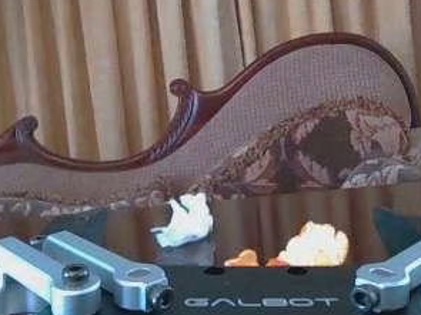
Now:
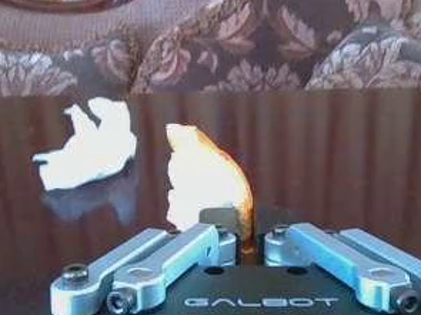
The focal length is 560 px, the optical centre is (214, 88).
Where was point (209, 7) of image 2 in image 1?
[235, 156]
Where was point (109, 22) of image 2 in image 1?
[148, 175]
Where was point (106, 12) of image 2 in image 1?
[144, 167]
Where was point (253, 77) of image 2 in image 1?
hidden
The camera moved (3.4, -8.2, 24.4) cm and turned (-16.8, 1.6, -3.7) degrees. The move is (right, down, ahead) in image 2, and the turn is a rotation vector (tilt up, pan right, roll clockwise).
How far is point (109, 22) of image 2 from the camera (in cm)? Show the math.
In image 1: (148, 175)
Lens distortion: small
With the camera's turn undone = (148, 175) rotated by (16.8, -1.6, 3.7) degrees = (132, 5)
Shift in x = 132 - 109 = 23 px
Pixels from centre = 132 - 214 = -82 px
Depth = (focal length * move right - pixels from centre * move ahead) / shift = (560 * 3.4 - (-82) * 24.4) / 23 = (1904 - (-2000.8)) / 23 = 3904.8 / 23 = 169.8 cm
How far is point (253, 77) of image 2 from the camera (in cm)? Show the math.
In image 1: hidden, so can't triangulate
Estimated depth ~ 142.1 cm
